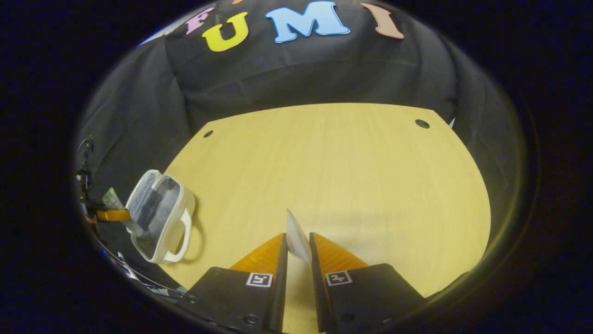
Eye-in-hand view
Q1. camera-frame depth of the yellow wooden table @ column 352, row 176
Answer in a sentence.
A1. Measured from the camera, the yellow wooden table @ column 352, row 176 is 11.0 inches away.

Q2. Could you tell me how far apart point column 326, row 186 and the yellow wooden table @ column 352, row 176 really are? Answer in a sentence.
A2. A straight line from point column 326, row 186 to the yellow wooden table @ column 352, row 176 would be 2.2 inches long.

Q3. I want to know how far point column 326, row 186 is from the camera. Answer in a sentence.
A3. The range from the camera to point column 326, row 186 is 10.8 inches.

